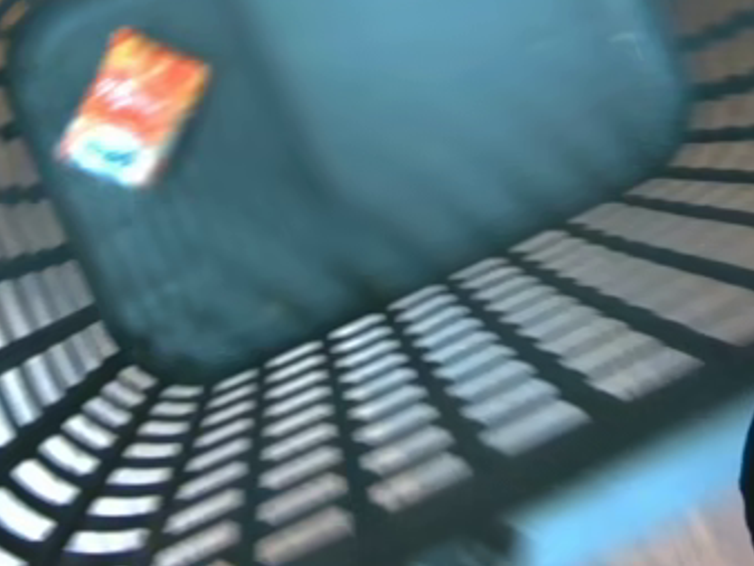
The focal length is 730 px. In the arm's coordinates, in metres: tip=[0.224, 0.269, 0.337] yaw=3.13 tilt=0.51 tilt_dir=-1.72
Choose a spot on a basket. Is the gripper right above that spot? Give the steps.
Basket: at (623, 139)
Going straight down, the gripper lands at: (305, 266)
Gap right in the picture ≈ 0.184 m
Gap up in the picture ≈ 0.076 m
Picture right, in the arm's axes = (cos(yaw), sin(yaw)) = (cos(3.13), sin(3.13)) = (-1.000, 0.012)
Picture up, in the arm's axes = (-sin(yaw), cos(yaw)) = (-0.012, -1.000)
Move = gap right × picture right + gap up × picture up = 0.184 × (-1.000, 0.012) + 0.076 × (-0.012, -1.000) = (-0.185, -0.074) m
Goal = tip + move = (0.224, 0.269) + (-0.185, -0.074) = (0.039, 0.195) m
Length of the move = √((-0.185)² + (-0.074)²) = 0.199 m
Lined up (within 0.02 m)? 0.199 ≥ 0.02, so no
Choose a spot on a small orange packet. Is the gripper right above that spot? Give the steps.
Small orange packet: at (151, 83)
Going straight down, the gripper lands at: (305, 266)
Gap right in the picture ≈ -0.084 m
Gap up in the picture ≈ 0.097 m
Picture right, in the arm's axes = (cos(yaw), sin(yaw)) = (cos(3.13), sin(3.13)) = (-1.000, 0.012)
Picture up, in the arm's axes = (-sin(yaw), cos(yaw)) = (-0.012, -1.000)
Move = gap right × picture right + gap up × picture up = -0.084 × (-1.000, 0.012) + 0.097 × (-0.012, -1.000) = (0.083, -0.098) m
Goal = tip + move = (0.224, 0.269) + (0.083, -0.098) = (0.307, 0.171) m
Length of the move = √(0.083² + (-0.098)²) = 0.128 m
Lined up (within 0.02 m)? 0.128 ≥ 0.02, so no
